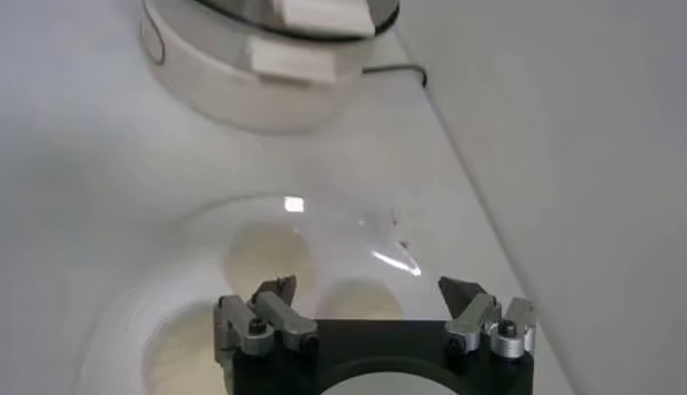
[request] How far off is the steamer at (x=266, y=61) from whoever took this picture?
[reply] Approximately 367 mm
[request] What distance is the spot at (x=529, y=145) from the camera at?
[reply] Approximately 458 mm
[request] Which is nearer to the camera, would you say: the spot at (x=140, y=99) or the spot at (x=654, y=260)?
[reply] The spot at (x=654, y=260)
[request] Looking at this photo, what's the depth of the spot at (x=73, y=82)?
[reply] Approximately 408 mm
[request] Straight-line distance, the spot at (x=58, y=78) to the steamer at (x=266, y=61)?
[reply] Approximately 233 mm
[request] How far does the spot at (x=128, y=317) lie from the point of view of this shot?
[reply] Approximately 299 mm
